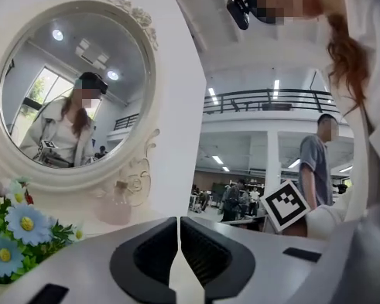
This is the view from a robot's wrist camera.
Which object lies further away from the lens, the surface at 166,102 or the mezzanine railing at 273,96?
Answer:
The mezzanine railing at 273,96.
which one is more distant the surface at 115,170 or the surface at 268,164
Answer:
The surface at 268,164.
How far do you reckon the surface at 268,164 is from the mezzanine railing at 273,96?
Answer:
76 in.
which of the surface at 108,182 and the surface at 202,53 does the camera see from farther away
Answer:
The surface at 202,53.
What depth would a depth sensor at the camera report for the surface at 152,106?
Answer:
16 in.
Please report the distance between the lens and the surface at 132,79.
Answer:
14 in.
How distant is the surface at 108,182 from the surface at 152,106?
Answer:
12 in.
